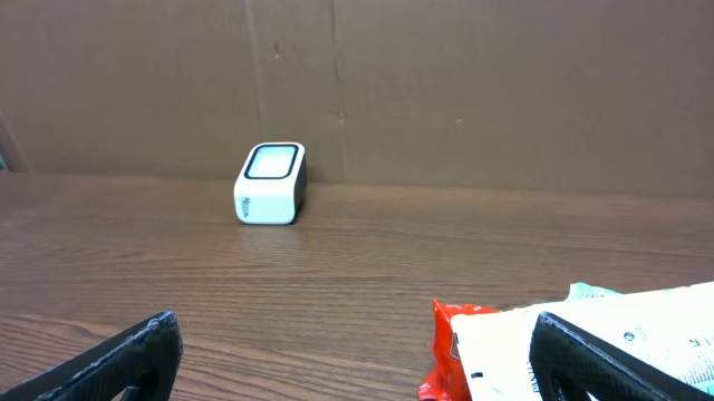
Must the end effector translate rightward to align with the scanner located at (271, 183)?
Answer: no
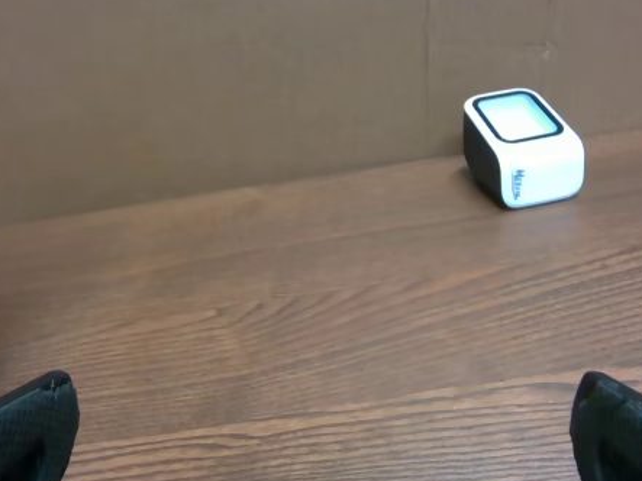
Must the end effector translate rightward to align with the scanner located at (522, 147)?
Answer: yes
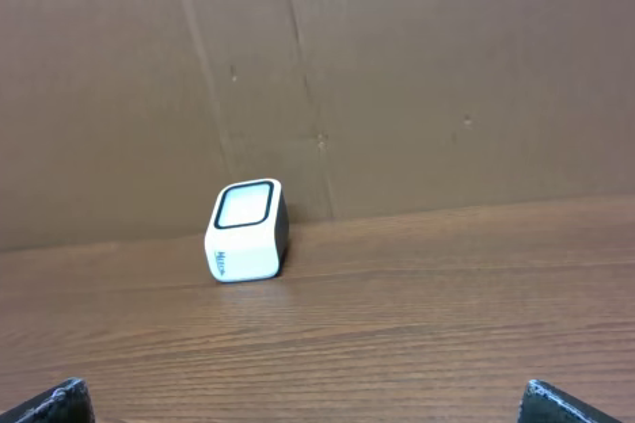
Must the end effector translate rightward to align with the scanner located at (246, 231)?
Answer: no
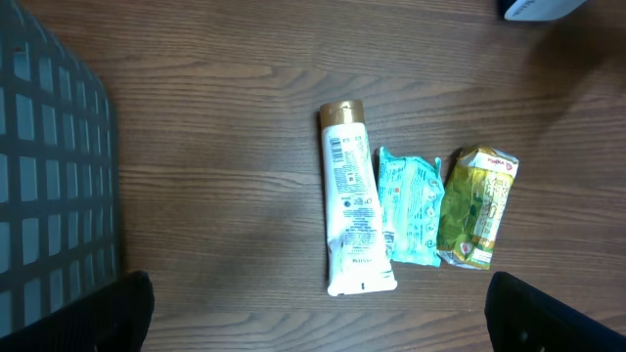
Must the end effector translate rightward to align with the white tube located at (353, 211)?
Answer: yes
